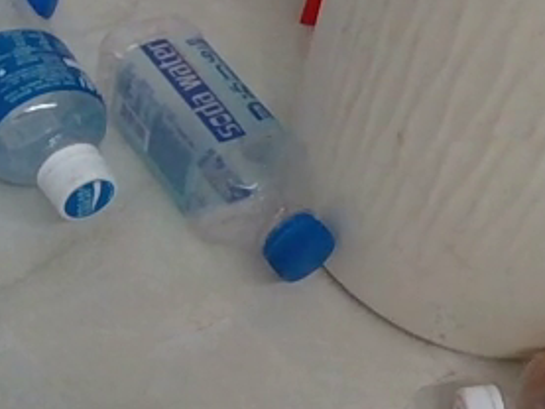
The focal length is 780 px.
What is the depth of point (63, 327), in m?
0.34
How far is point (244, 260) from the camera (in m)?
0.40
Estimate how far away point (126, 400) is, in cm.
32.9
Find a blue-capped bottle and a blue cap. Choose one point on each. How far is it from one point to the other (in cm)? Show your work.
Blue-capped bottle: at (197, 126), depth ≈ 37.3 cm
Blue cap: at (300, 244), depth ≈ 36.4 cm
Gap in the image plane ≈ 7.5 cm
Depth gap = 37.3 − 36.4 = 0.9 cm
Distance = √(gap in the image plane² + depth gap²) = √(7.5² + 0.9²) = 7.6 cm
